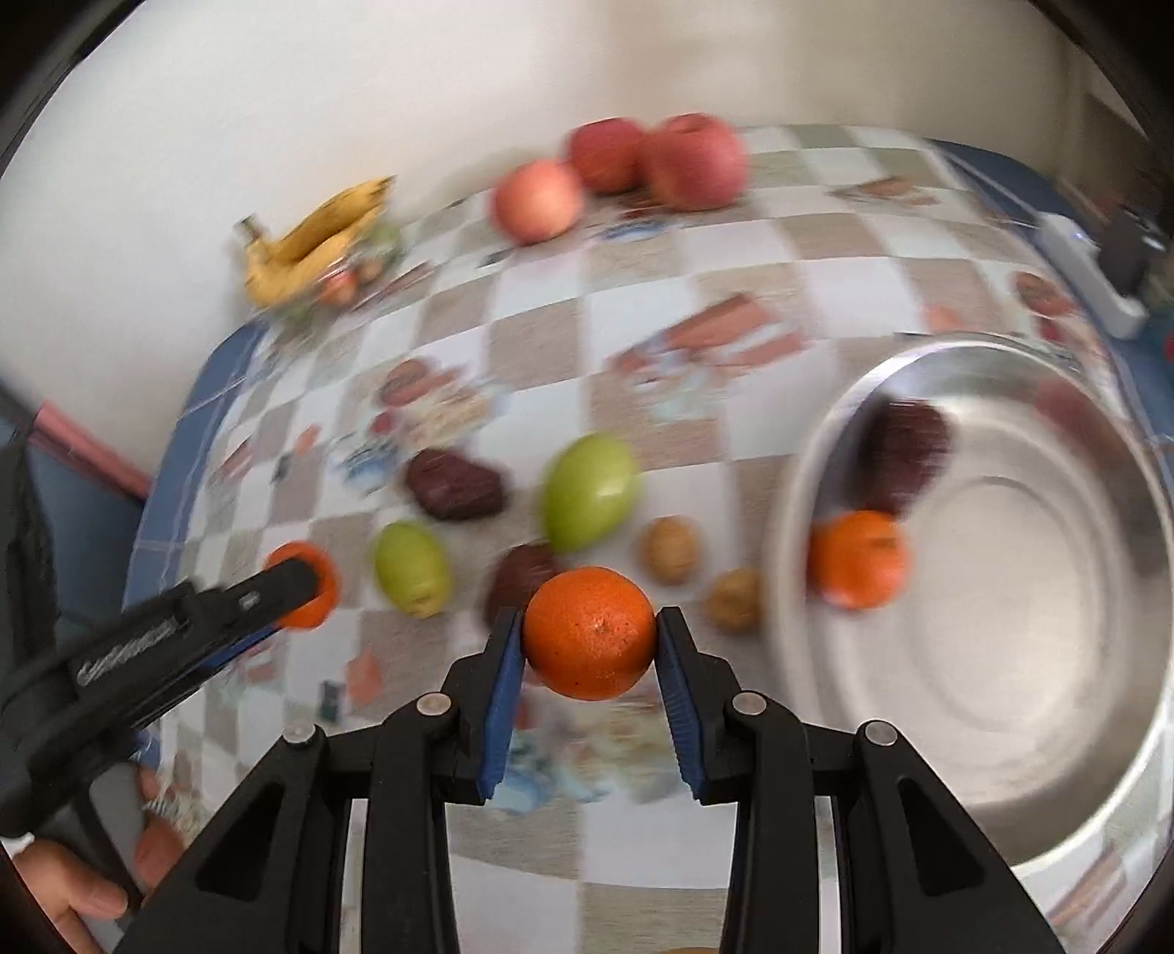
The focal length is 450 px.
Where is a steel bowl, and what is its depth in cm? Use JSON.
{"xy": [947, 667], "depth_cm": 12.6}
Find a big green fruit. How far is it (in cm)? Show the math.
Location: (593, 481)
Edge pixels: (542, 513), (636, 466)
Size in the image = √((636 - 542)² + (513 - 466)²) = 105 px
True size ≈ 4.2 cm
Distance from the camera = focal length · true size / size in the image = 450 · 4.2 / 105 = 18.0 cm
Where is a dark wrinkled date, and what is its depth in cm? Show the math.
Location: (450, 488)
Edge pixels: (455, 452), (455, 519)
Size in the image = 519 - 452 = 67 px
True size ≈ 3.2 cm
Distance from the camera = focal length · true size / size in the image = 450 · 3.2 / 67 = 21.5 cm
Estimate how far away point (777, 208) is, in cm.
24.6
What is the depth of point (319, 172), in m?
0.33
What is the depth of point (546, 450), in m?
0.22
